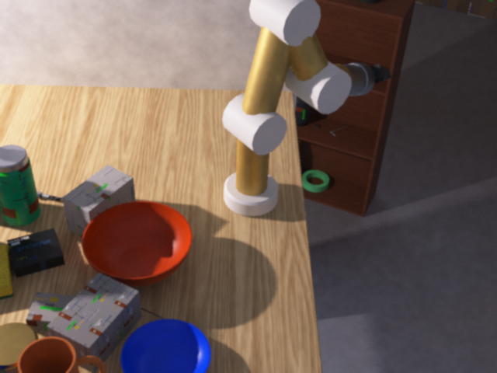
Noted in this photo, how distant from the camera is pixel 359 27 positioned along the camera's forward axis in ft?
7.687

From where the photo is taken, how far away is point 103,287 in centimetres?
109.0

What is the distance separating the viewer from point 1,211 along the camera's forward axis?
1265 millimetres

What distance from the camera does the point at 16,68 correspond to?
159.9 cm

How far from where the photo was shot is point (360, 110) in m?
2.539

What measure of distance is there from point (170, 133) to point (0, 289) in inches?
20.63

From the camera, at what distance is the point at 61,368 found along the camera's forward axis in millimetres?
1009

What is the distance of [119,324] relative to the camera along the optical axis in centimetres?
106.5

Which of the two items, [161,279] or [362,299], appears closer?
[161,279]

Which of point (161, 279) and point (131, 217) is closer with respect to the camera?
point (161, 279)

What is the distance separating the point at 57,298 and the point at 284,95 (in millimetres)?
755

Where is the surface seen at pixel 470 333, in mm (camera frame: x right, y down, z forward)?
(709, 471, 2233)

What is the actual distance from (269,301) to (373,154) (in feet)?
4.480

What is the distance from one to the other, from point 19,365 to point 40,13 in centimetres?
85.6

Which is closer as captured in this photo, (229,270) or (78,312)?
(78,312)

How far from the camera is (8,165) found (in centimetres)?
118.4

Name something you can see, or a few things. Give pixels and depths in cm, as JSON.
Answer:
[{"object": "box", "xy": [35, 252], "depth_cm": 119.6}]

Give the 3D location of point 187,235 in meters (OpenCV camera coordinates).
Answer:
(-0.105, 0.084, 1.207)
